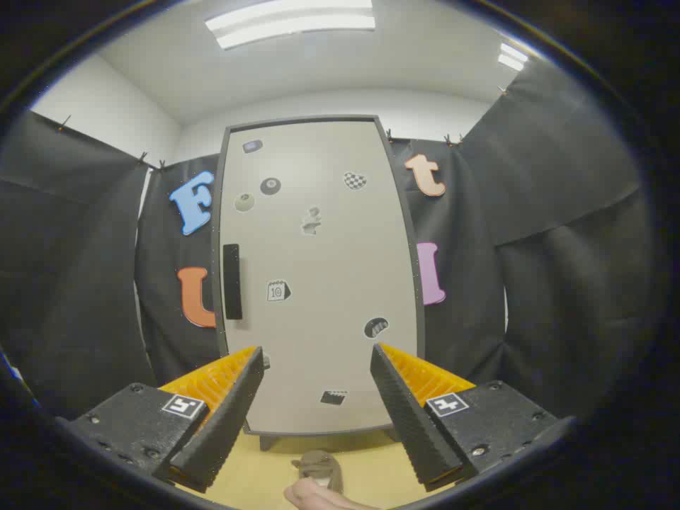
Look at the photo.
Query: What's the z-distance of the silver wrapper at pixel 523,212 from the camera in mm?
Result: no silver wrapper in this image
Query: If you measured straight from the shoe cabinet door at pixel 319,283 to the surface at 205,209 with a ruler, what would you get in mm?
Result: 869mm
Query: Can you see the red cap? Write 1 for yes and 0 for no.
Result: 0
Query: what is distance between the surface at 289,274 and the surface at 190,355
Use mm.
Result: 877mm
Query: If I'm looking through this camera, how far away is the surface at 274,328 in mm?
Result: 401mm
